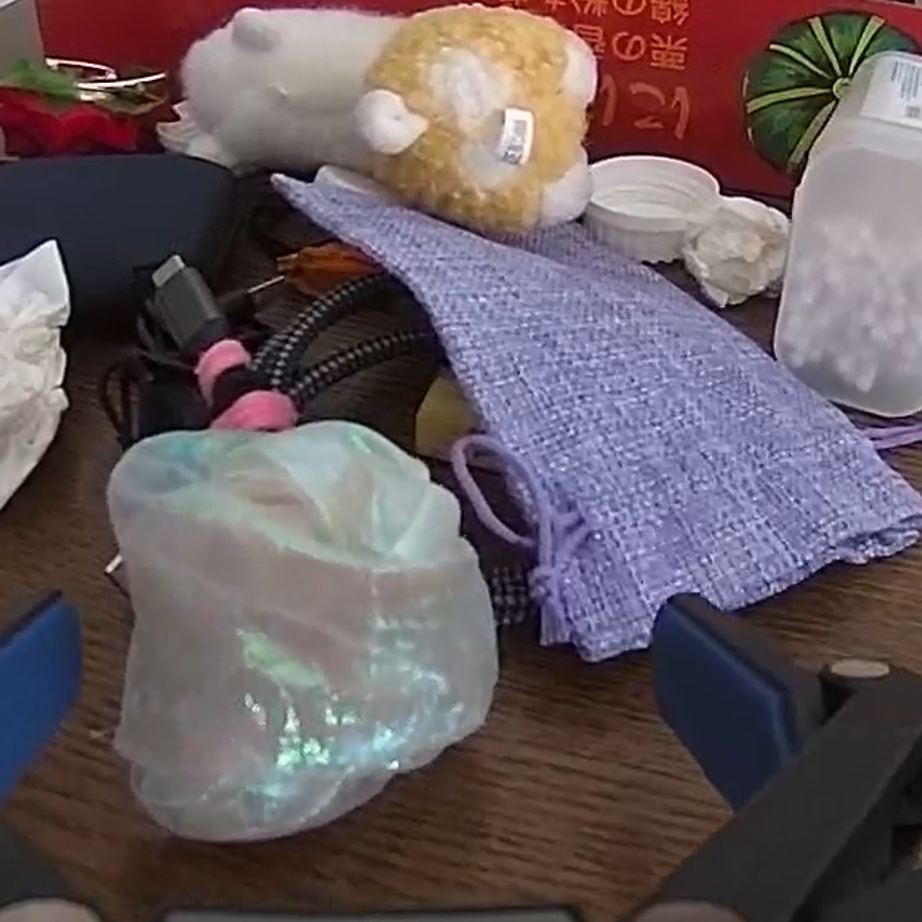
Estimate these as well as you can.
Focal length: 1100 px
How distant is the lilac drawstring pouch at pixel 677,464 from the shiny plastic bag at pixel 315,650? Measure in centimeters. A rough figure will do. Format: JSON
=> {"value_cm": 9}
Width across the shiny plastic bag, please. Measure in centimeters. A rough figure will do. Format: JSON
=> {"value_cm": 5}
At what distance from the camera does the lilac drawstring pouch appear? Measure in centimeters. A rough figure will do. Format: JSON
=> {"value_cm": 20}
